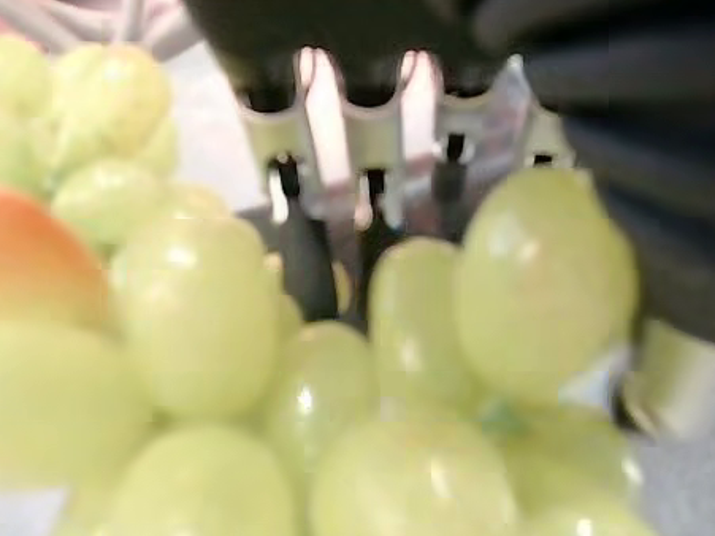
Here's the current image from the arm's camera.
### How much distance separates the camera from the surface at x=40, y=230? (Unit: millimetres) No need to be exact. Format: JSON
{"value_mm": 92}

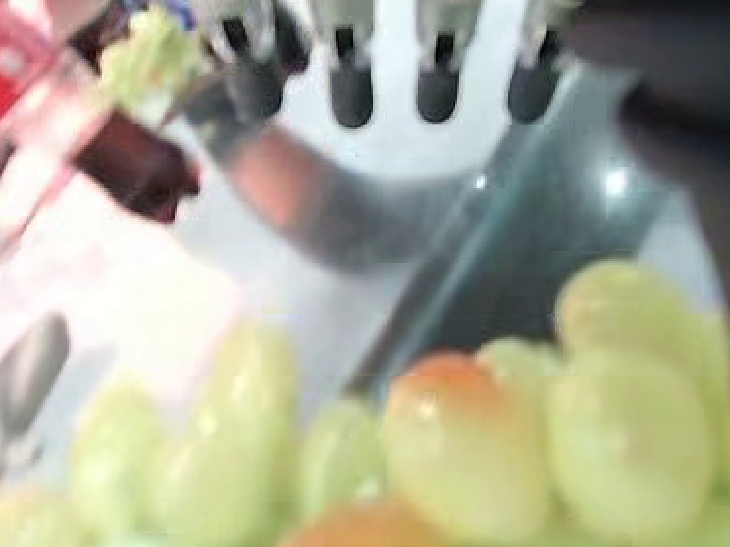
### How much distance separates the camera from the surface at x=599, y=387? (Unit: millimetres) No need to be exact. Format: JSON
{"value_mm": 80}

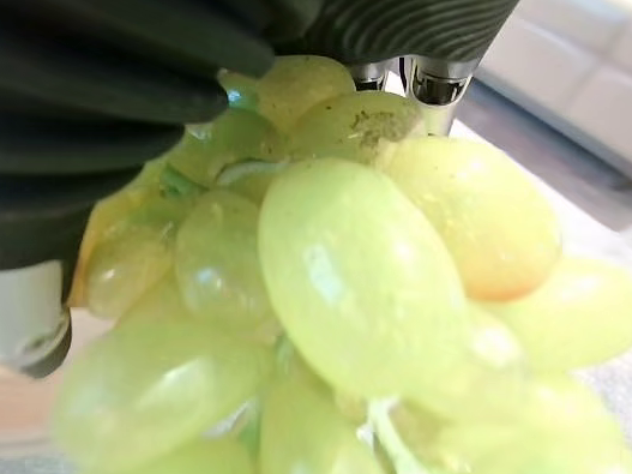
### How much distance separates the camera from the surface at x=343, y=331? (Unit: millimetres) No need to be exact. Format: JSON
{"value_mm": 66}

